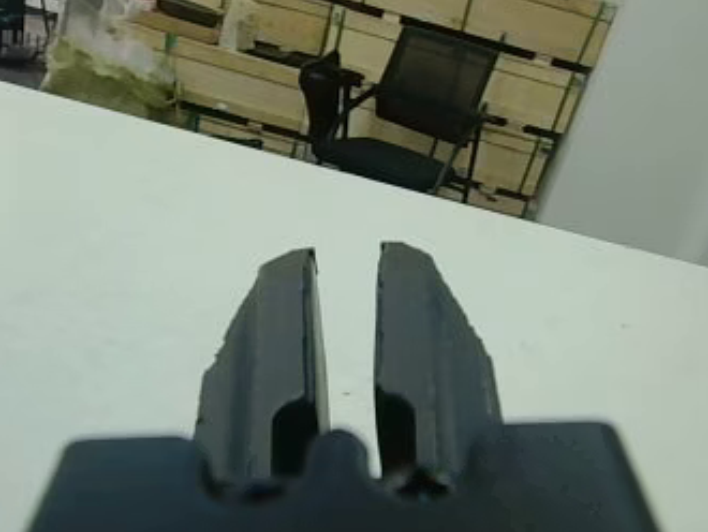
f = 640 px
By my estimate, the black office chair at (x=408, y=104) is 2.30 m from the camera.
By my estimate, the surface at (x=222, y=1) is 2.59 m from the camera.
By my estimate, the surface at (x=531, y=31) is 2.41 m from the camera.
By my estimate, the surface at (x=219, y=183) is 0.55 m from the camera.
By my estimate, the surface at (x=511, y=89) is 2.47 m from the camera.
By my estimate, the surface at (x=198, y=5) is 2.59 m from the camera.
